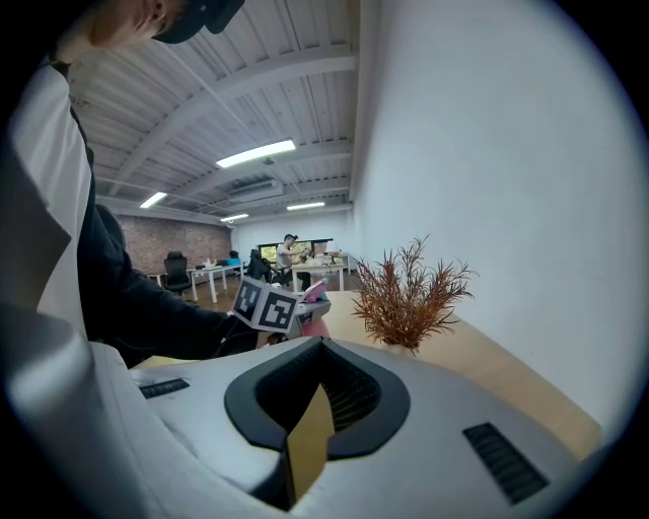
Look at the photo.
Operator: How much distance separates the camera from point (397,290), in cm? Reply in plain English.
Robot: The camera sees point (397,290) at a depth of 20.6 cm.
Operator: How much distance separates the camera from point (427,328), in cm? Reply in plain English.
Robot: The camera sees point (427,328) at a depth of 21.0 cm.
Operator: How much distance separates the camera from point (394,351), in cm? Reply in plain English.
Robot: The camera sees point (394,351) at a depth of 22.1 cm.
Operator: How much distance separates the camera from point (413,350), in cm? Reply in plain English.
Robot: The camera sees point (413,350) at a depth of 21.9 cm.
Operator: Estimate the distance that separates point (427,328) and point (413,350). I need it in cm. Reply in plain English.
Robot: The vector from point (427,328) to point (413,350) has a length of 4.7 cm.
